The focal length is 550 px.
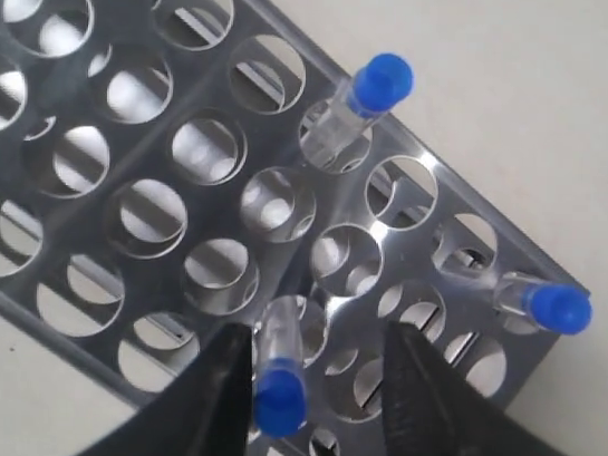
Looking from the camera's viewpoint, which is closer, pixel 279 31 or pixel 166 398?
pixel 166 398

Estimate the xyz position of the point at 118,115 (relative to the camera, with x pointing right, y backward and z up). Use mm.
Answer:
(-51, -153, 31)

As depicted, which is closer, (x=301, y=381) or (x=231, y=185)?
(x=301, y=381)

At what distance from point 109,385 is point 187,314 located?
0.027 m

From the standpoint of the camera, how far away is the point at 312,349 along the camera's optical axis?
6.51 inches

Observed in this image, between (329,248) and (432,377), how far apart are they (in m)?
0.077

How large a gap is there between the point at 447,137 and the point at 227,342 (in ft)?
0.614

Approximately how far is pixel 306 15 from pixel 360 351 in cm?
15.4

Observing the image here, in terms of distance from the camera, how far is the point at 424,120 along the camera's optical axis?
0.257 meters

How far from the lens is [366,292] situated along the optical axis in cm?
16.5

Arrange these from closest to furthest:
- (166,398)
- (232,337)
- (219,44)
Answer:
(166,398) → (232,337) → (219,44)

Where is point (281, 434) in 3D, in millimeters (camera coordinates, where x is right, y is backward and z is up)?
(-5, -125, -46)

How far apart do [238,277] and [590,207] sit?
0.199 m

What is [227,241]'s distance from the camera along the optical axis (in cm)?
16.2

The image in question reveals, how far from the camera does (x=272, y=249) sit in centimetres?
16.1

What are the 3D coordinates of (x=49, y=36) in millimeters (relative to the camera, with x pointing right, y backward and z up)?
(-67, -148, 51)

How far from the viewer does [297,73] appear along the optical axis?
159 millimetres

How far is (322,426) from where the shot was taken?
16.5 cm

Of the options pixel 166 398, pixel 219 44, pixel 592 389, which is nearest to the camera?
pixel 166 398

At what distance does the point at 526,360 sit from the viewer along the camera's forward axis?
0.173m

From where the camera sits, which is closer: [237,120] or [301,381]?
[301,381]

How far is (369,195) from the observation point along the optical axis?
6.65 inches

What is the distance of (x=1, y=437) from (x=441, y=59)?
0.249 meters
